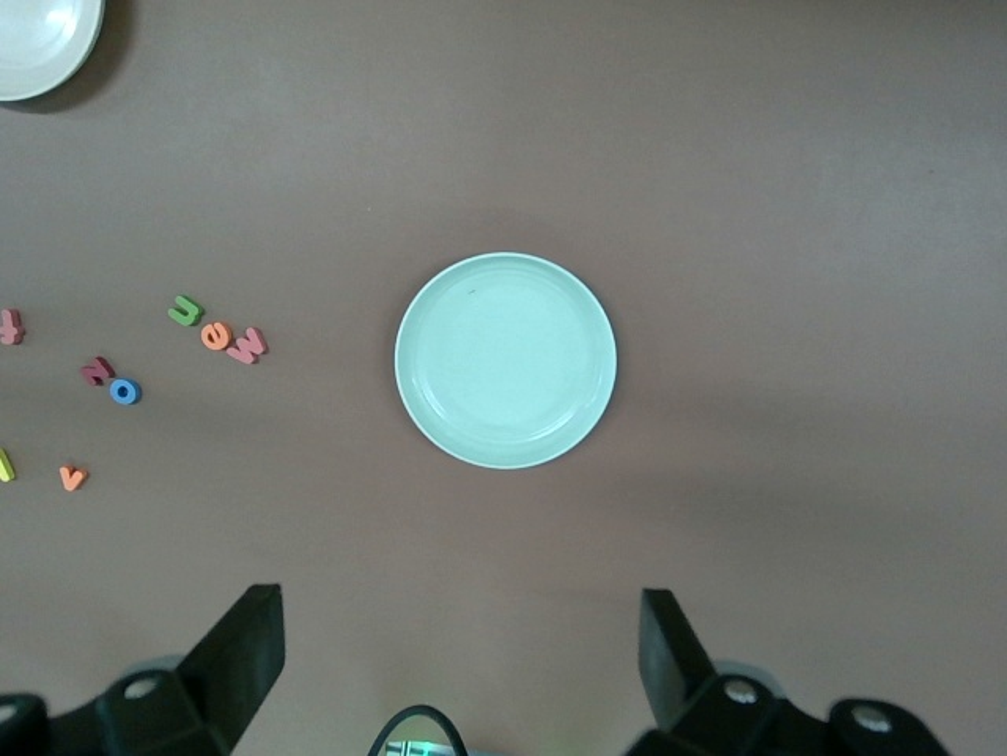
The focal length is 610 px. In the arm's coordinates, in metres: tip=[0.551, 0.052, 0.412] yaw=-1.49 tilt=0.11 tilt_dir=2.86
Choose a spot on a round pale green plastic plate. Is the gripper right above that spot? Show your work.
Round pale green plastic plate: at (505, 347)
Spot straight below the gripper: (508, 349)
Error right in the picture ≈ -0.002 m
Error up in the picture ≈ 0.002 m
Picture right, in the arm's axes = (cos(yaw), sin(yaw)) = (cos(-1.49), sin(-1.49)) = (0.081, -0.997)
Picture up, in the arm's axes = (-sin(yaw), cos(yaw)) = (0.997, 0.081)
Move = error right · picture right + error up · picture up = -0.002 · (0.081, -0.997) + 0.002 · (0.997, 0.081) = (0.002, 0.002) m
Target = tip + move = (0.551, 0.052) + (0.002, 0.002) = (0.553, 0.054) m
Distance to move = √(0.002² + 0.002²) = 0.003 m
Lined up (within 0.02 m)? 0.003 < 0.02, so yes
